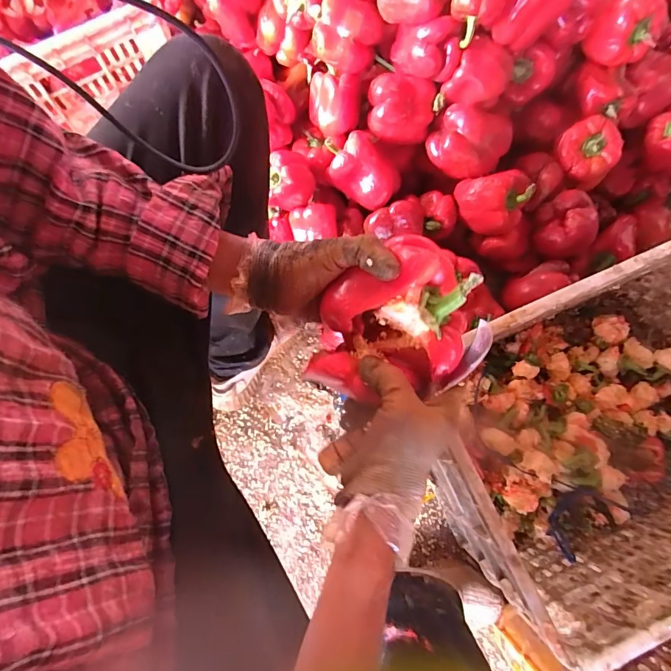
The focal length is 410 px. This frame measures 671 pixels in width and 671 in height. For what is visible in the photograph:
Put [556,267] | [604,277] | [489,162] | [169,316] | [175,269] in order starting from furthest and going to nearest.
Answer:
1. [556,267]
2. [489,162]
3. [604,277]
4. [169,316]
5. [175,269]

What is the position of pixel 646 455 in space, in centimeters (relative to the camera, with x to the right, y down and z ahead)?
(50.7, 19.6, 67.0)

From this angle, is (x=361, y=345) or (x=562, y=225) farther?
(x=562, y=225)

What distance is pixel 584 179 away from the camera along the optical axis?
0.648m

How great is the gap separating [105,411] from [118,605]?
5.00 inches

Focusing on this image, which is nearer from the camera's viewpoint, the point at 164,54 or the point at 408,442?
the point at 408,442

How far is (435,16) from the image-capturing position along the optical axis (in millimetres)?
569

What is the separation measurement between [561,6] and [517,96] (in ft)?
0.437

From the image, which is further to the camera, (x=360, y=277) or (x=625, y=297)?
(x=625, y=297)

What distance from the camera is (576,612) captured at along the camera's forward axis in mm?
477

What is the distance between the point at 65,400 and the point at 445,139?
623 mm

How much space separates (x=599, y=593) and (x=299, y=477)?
1.474 feet

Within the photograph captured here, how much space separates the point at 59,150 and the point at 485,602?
30.77 inches

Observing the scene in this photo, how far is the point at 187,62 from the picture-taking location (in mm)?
365

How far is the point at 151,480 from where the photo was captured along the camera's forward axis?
28.9cm

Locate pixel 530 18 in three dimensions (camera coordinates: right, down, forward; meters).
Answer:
(0.261, -0.425, 0.550)

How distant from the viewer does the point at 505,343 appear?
28.52 inches

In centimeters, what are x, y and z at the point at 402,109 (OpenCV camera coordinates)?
(10.1, -34.4, 62.3)

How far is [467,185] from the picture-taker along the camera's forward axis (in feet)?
2.103

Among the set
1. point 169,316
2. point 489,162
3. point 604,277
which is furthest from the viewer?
point 489,162

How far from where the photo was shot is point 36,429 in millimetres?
200

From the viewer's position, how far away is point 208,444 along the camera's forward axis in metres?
0.336

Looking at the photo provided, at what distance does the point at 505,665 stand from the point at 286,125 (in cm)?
93.7
